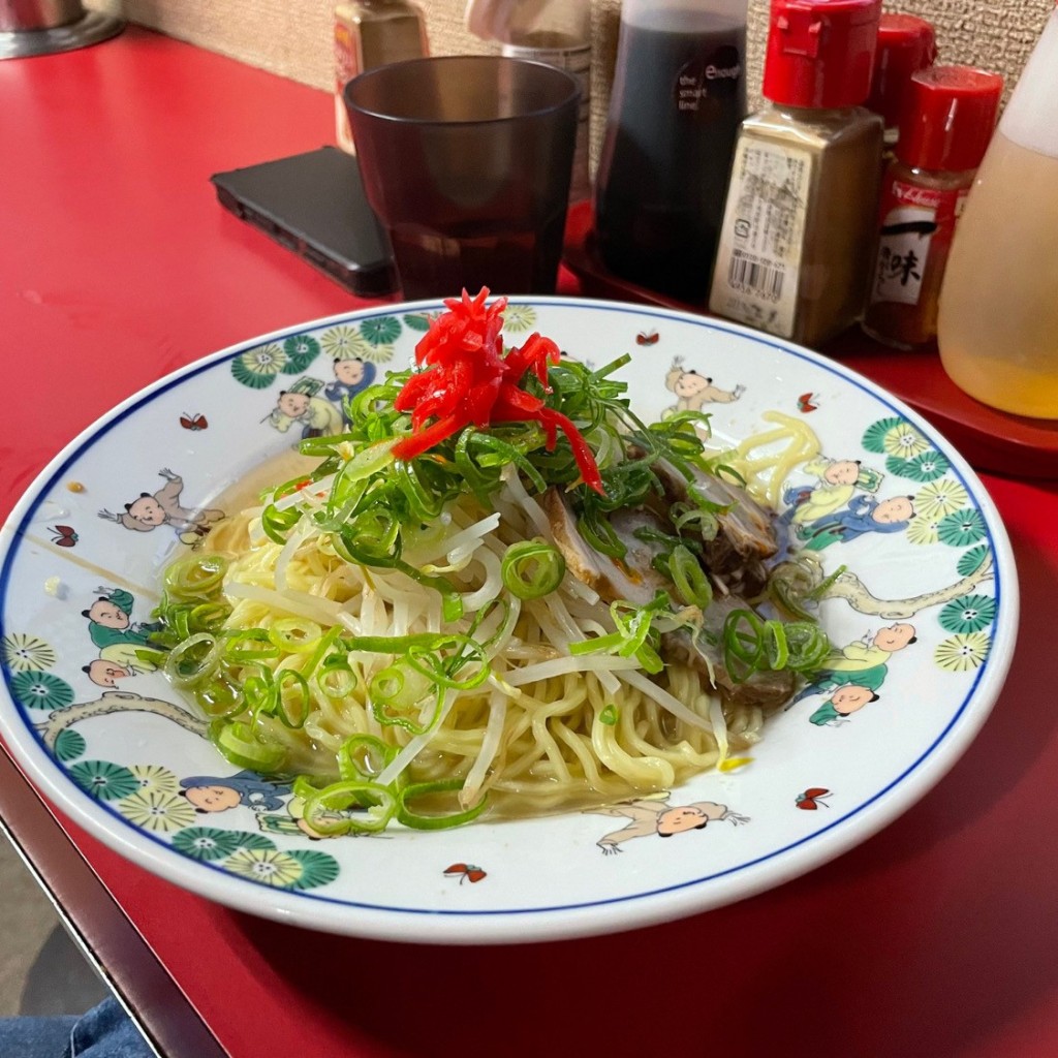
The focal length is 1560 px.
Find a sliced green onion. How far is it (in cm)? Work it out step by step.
Location: (347, 800)
Opposite edges: (305, 811), (396, 803)
Apparent span = √((396 − 305)² + (811 − 803)²) = 91 px
Actual span ≈ 2.1 cm
Depth = focal length × actual span ÷ apparent span = 1560 × 2.1 ÷ 91 = 36.0 cm
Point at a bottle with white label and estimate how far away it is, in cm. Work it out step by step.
Location: (927, 196)
Opposite edges: (889, 343), (961, 68)
Apparent span = √((961 − 889)² + (343 − 68)²) = 284 px
Actual span ≈ 8.8 cm
Depth = focal length × actual span ÷ apparent span = 1560 × 8.8 ÷ 284 = 48.3 cm
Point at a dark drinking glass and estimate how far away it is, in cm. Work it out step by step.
Location: (468, 169)
Opposite edges: (432, 57), (505, 292)
Apparent span = √((505 − 432)² + (292 − 57)²) = 246 px
Actual span ≈ 8.3 cm
Depth = focal length × actual span ÷ apparent span = 1560 × 8.3 ÷ 246 = 52.6 cm
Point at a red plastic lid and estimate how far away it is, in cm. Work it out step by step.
Location: (898, 62)
Opposite edges: (885, 127), (913, 14)
Apparent span = √((913 − 885)² + (127 − 14)²) = 116 px
Actual span ≈ 3.6 cm
Depth = focal length × actual span ÷ apparent span = 1560 × 3.6 ÷ 116 = 48.4 cm
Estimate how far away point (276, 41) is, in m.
0.823
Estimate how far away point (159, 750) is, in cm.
36.2
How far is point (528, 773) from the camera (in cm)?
39.5
